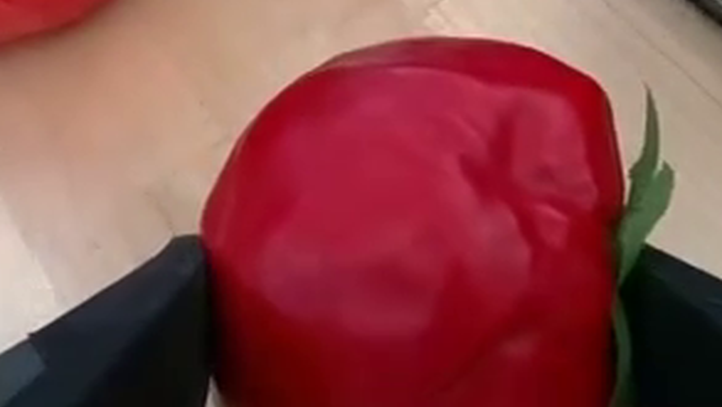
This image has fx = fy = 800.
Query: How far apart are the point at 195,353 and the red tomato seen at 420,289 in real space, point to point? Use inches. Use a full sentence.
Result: Between the point at 195,353 and the red tomato seen at 420,289, the distance is 1.1 inches.
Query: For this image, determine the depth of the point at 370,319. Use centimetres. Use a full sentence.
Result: The point at 370,319 has a depth from the camera of 8.9 centimetres.
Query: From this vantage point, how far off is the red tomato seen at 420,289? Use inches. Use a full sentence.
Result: From the lens, the red tomato seen at 420,289 is about 3.5 inches away.
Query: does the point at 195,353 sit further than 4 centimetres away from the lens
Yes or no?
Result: yes
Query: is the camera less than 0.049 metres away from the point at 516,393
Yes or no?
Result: no
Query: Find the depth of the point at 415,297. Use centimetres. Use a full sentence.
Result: Looking through the camera, the point at 415,297 is about 8.9 centimetres away.
